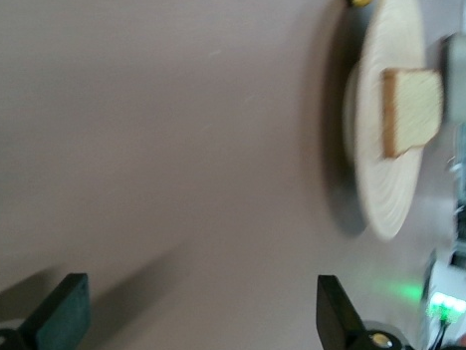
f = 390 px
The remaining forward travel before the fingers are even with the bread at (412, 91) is 0.283m.
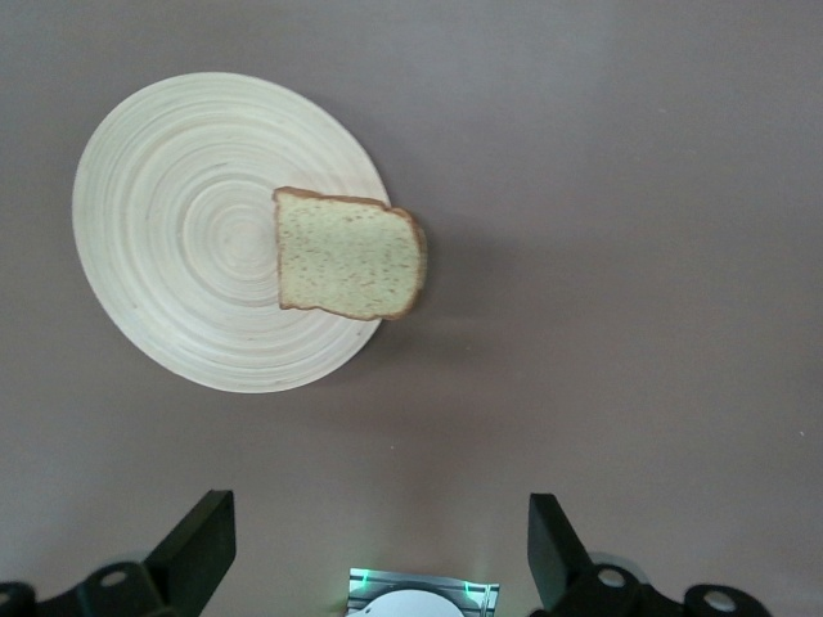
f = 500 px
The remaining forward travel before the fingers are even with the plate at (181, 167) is 0.312m.
